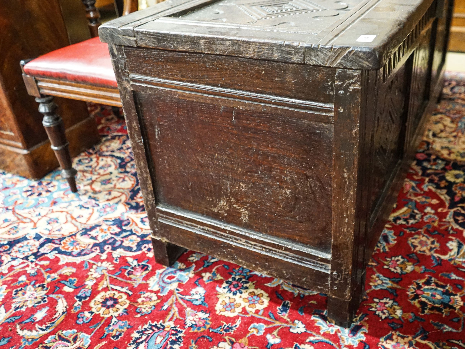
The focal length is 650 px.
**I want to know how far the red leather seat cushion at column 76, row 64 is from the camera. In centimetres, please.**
about 218.9 centimetres

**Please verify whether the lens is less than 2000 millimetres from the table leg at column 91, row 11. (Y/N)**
N

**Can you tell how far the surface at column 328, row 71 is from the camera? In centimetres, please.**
about 158.8 centimetres

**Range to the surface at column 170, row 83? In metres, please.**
about 1.785 metres

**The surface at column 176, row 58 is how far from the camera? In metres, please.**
about 1.743 metres

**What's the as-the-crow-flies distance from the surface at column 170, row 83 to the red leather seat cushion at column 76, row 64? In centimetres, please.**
about 56.3 centimetres

